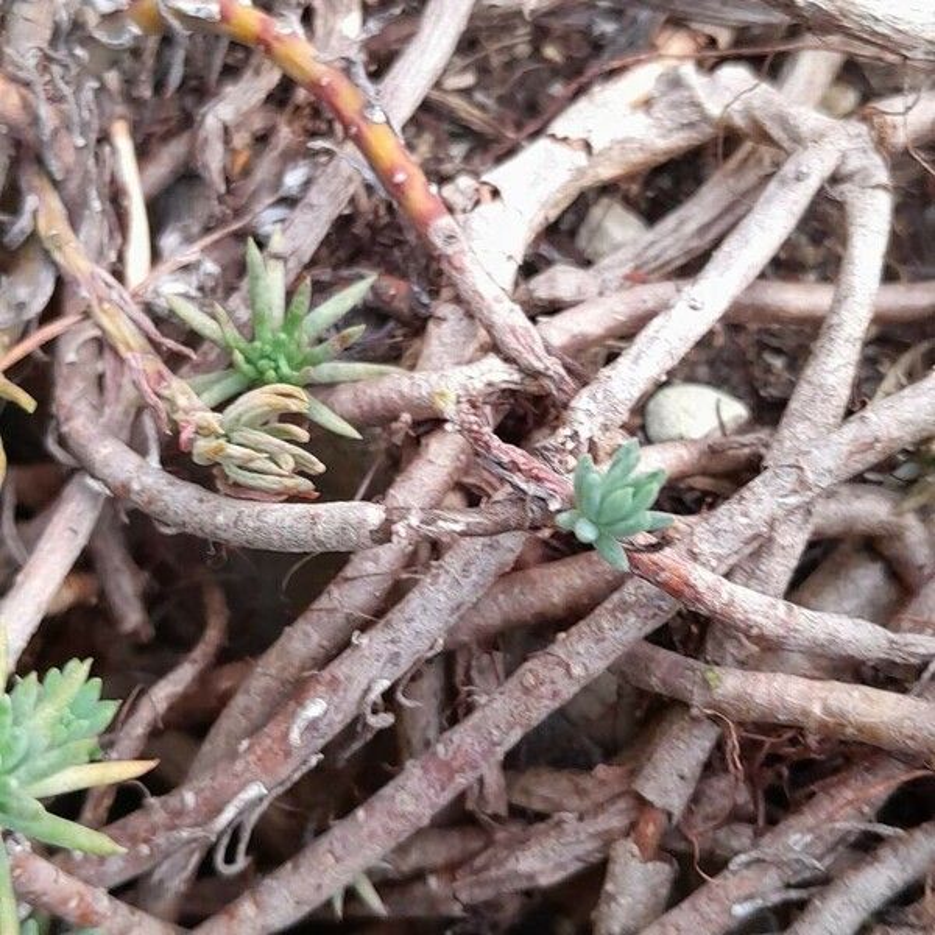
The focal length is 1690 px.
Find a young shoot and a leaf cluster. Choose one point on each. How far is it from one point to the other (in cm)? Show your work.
Young shoot: at (614, 504), depth ~ 17.8 cm
Leaf cluster: at (281, 338), depth ~ 21.1 cm
Offset in the image plane ~ 4.4 cm
Depth offset = 21.1 - 17.8 = 3.3 cm
Total distance = sqrt(offset in the image plane**2 + depth offset**2) = sqrt(4.4**2 + 3.3**2) = 5.5 cm
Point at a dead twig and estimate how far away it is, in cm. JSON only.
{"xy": [159, 703], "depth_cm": 22.5}
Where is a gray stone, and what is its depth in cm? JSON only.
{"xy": [692, 412], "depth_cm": 23.4}
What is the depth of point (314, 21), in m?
0.23
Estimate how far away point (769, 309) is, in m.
0.23
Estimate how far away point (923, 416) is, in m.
0.21
